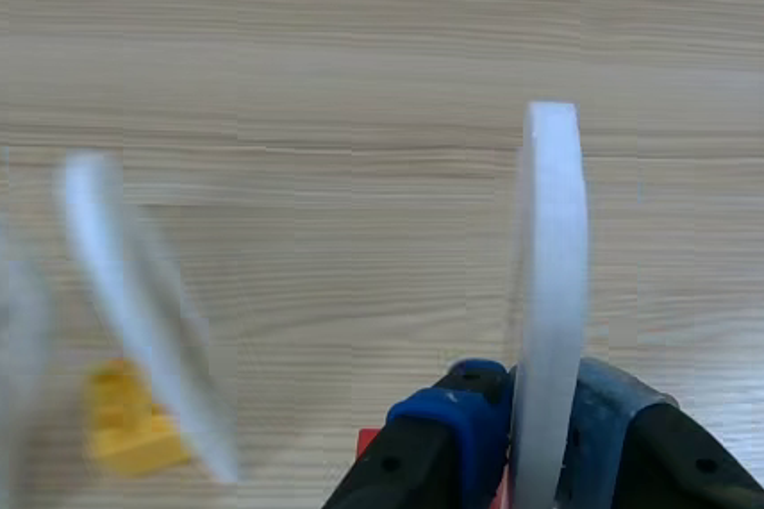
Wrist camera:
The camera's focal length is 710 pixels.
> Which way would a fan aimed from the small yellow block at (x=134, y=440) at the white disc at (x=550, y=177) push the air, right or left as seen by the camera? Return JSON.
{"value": "right"}
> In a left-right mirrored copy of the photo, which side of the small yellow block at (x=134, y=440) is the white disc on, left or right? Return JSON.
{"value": "left"}
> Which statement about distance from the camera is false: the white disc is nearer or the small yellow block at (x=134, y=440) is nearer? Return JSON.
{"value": "the small yellow block is nearer"}
